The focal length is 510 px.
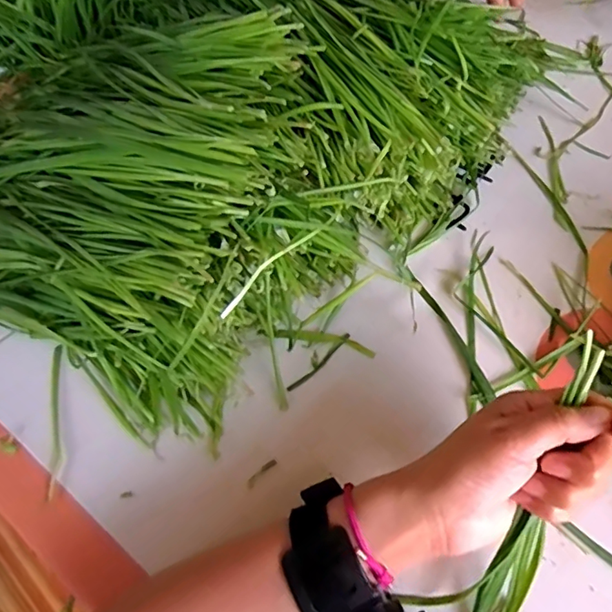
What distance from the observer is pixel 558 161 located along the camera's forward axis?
1.422ft

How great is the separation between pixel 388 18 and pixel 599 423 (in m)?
0.38

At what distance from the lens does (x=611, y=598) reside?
0.29m

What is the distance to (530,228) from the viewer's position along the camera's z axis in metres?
0.41

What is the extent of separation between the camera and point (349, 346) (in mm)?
372

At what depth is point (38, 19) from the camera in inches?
20.40

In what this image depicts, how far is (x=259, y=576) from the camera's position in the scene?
0.27 meters

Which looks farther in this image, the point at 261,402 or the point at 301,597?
the point at 261,402

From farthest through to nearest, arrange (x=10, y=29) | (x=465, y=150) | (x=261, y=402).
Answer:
1. (x=10, y=29)
2. (x=465, y=150)
3. (x=261, y=402)

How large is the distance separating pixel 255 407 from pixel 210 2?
0.36 metres

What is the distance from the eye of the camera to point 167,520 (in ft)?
1.10

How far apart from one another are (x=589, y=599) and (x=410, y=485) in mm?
133

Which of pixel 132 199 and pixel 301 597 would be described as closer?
pixel 301 597

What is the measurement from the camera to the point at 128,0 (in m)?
0.53

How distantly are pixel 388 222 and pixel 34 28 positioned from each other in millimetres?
420

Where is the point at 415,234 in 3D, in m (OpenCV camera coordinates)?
(0.090, -0.059, 0.406)

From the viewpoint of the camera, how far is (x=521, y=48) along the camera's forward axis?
1.645ft

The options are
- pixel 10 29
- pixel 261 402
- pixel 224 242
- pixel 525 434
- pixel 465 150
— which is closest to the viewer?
pixel 525 434

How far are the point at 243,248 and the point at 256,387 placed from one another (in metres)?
0.10

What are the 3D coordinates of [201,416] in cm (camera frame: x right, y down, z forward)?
(-7.0, 7.3, 36.0)

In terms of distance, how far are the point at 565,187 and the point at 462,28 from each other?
16.9 centimetres

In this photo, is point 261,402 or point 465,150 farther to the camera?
point 465,150

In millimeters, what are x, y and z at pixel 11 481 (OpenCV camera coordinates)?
(-187, 110, 349)
